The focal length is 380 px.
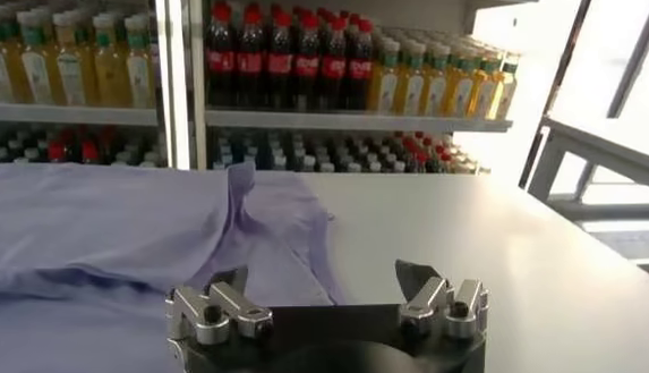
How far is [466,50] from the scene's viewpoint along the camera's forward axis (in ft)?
3.393

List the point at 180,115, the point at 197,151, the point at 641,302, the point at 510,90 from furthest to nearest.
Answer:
the point at 510,90
the point at 197,151
the point at 180,115
the point at 641,302

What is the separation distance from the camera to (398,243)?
1.162 feet

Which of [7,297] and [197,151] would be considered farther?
[197,151]

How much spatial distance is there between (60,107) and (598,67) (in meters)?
2.298

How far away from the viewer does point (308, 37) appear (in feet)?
3.025

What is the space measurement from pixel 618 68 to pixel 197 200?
233.5 centimetres

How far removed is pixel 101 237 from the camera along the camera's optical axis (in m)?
0.312

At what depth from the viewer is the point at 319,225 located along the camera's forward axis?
0.368m

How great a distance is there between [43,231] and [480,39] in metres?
1.399

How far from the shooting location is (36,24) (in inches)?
31.44

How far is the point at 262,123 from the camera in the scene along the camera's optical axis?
37.56 inches

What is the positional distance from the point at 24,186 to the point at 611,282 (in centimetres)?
56.4

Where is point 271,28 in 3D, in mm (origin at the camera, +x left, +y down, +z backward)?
(132, -387, -924)

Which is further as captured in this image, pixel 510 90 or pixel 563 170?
pixel 563 170

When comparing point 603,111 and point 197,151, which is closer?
point 197,151

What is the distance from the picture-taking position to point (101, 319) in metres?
0.238

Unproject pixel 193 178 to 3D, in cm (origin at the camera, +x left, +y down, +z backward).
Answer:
(15.0, -0.9, -42.4)

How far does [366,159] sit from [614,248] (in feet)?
5.383

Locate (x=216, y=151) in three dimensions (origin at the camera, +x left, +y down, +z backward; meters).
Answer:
(0.324, -0.105, -1.122)

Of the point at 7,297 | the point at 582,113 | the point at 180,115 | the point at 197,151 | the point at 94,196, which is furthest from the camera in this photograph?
the point at 582,113

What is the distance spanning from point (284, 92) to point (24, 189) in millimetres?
678

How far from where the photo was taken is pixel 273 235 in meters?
0.344
